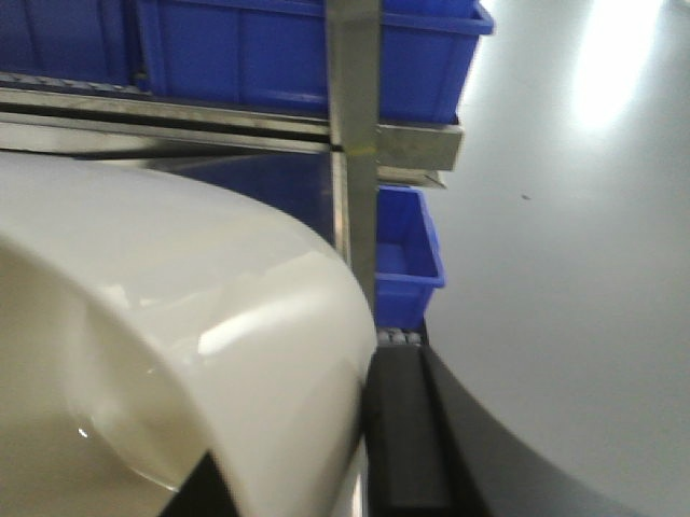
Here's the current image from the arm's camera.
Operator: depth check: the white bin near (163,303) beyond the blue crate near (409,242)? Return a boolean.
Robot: false
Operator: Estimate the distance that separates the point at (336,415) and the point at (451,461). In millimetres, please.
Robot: About 25 millimetres apart.
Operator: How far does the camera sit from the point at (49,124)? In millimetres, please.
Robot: Looks like 682 millimetres.
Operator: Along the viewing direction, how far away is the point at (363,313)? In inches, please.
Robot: Roughly 4.9 inches from the viewpoint.
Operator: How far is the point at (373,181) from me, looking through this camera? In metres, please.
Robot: Approximately 0.723 metres.
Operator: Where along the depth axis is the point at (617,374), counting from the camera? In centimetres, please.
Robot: Around 126.0 centimetres.
